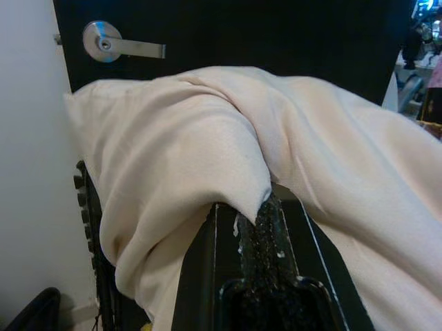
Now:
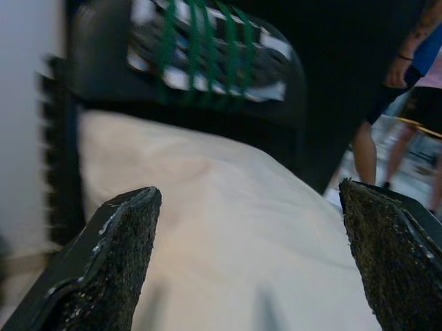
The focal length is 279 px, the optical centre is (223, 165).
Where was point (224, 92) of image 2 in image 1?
hidden
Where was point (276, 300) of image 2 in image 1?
out of view
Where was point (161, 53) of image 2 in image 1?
hidden
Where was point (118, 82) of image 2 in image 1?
hidden
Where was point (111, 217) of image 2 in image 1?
on the gripper
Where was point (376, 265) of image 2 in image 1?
on the gripper
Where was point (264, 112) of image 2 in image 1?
hidden
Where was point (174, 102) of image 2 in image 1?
hidden
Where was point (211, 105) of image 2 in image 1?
hidden
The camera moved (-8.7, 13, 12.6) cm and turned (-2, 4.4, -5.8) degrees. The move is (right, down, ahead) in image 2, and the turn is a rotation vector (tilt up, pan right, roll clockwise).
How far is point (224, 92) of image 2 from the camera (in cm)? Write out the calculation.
Same point in image 1: hidden, so can't triangulate
Estimated depth ≈ 45.7 cm
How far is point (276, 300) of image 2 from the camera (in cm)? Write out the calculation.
Same point in image 1: out of view, so can't triangulate
Estimated depth ≈ 20.2 cm
